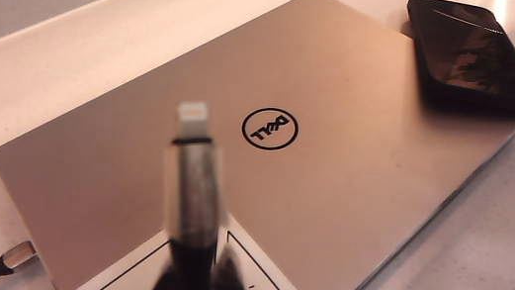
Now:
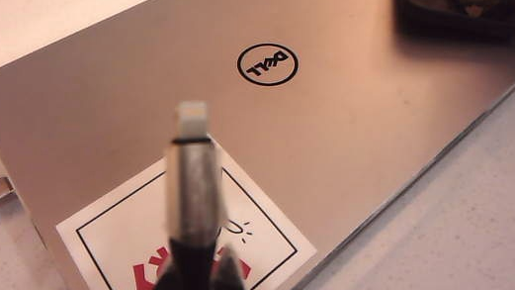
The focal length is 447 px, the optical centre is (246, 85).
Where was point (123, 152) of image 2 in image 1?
[137, 217]
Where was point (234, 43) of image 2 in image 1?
[239, 107]
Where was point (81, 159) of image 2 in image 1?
[99, 224]
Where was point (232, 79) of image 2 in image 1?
[237, 143]
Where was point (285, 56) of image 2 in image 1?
[286, 121]
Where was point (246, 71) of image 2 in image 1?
[250, 135]
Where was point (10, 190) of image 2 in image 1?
[33, 254]
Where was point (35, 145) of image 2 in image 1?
[56, 210]
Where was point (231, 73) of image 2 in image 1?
[237, 137]
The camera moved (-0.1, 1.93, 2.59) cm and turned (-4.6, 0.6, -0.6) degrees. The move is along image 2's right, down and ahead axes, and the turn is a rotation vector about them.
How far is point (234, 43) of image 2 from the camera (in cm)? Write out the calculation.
Same point in image 1: (239, 107)
Lens distortion: small
Without the rotation = (239, 107) rotated by (4.6, -0.6, 0.6) degrees = (234, 71)
Parallax in y = 71 - 43 = 28 px
Pixels from centre = 71 - 85 = -14 px
Depth = (focal length · move down - pixels from centre · move ahead) / parallax = (447 · 1.93 - (-14) · 2.59) / 28 = (862.71 - (-36.26)) / 28 = 898.97 / 28 = 32.1 cm
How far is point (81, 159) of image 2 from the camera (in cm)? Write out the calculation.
Same point in image 1: (99, 224)
Lens distortion: small
Without the rotation = (99, 224) rotated by (4.6, -0.6, 0.6) degrees = (96, 184)
Parallax in y = 184 - 159 = 25 px
Pixels from centre = 184 - 85 = 99 px
Depth = (focal length · move down - pixels from centre · move ahead) / parallax = (447 · 1.93 - 99 · 2.59) / 25 = (862.71 - 256.41) / 25 = 606.3 / 25 = 24.3 cm
